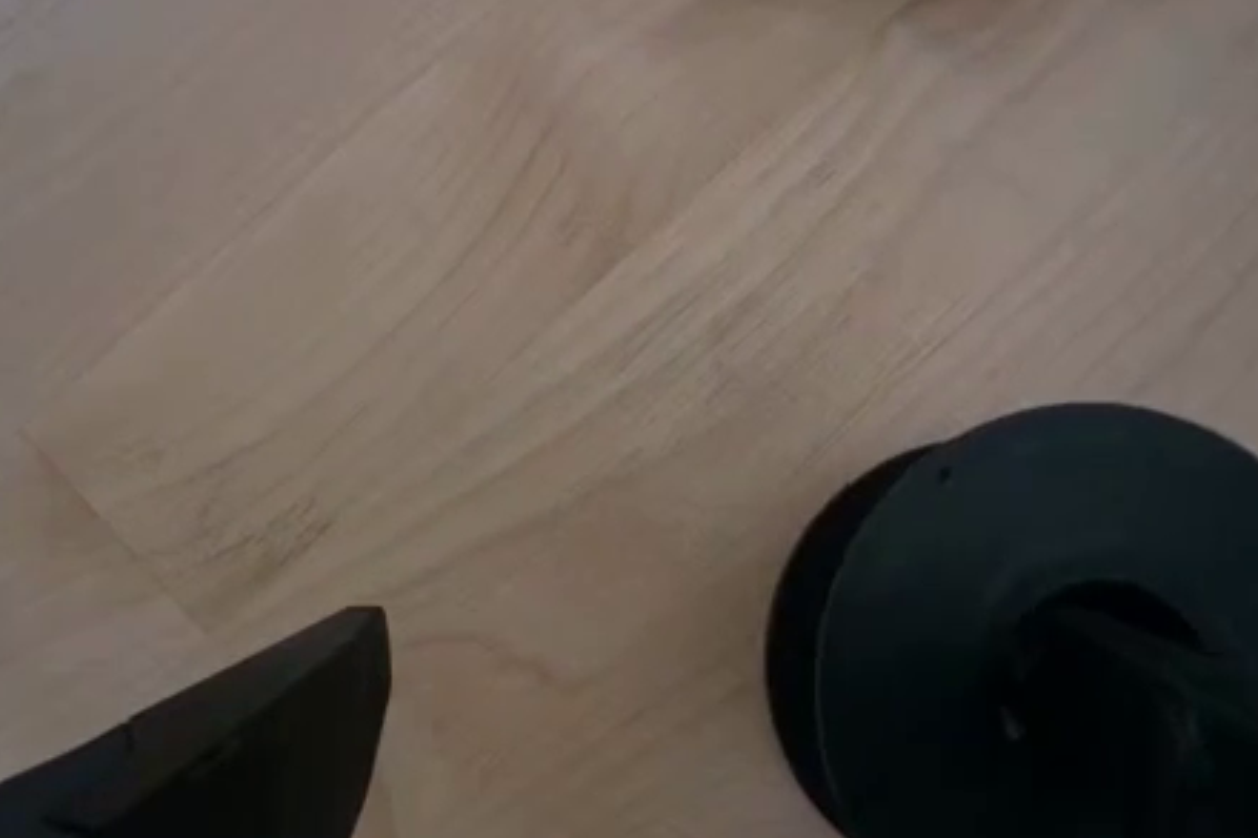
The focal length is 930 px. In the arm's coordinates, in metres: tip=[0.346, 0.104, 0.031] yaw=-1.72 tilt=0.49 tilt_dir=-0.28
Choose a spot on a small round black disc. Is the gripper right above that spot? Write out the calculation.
Small round black disc: at (927, 653)
Spot straight below the gripper: (676, 643)
Offset right in the image ≈ 0.026 m
Offset up in the image ≈ 0.000 m
Image right, in the arm's axes = (cos(yaw), sin(yaw)) = (cos(-1.72), sin(-1.72)) = (-0.149, -0.989)
Image up, in the arm's axes = (-sin(yaw), cos(yaw)) = (0.989, -0.149)
Move = offset right * image right + offset up * image up = 0.026 * (-0.149, -0.989) + 0.000 * (0.989, -0.149) = (-0.004, -0.026) m
New position = tip + move = (0.346, 0.104) + (-0.004, -0.026) = (0.342, 0.078) m
Length of the move = sqrt((-0.004)^2 + (-0.026)^2) = 0.026 m
Lined up (within 0.02 m)? 0.026 >= 0.02, so no
